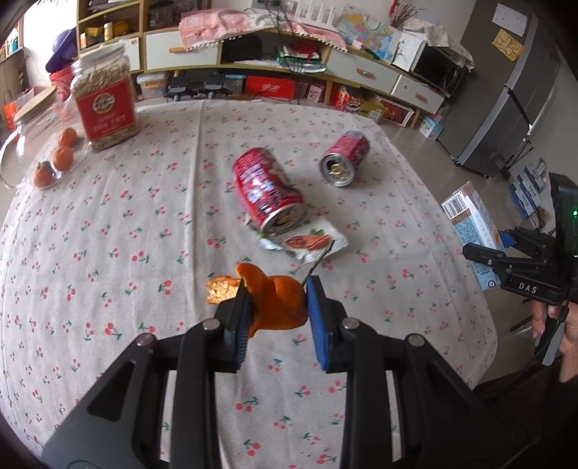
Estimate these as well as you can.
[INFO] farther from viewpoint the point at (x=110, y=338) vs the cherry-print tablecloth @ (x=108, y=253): cherry-print tablecloth @ (x=108, y=253)
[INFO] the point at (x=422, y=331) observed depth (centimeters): 19.2
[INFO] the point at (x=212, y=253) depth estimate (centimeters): 20.1
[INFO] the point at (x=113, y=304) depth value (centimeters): 14.8
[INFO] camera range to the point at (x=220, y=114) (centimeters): 33.3
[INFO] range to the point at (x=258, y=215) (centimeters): 19.8
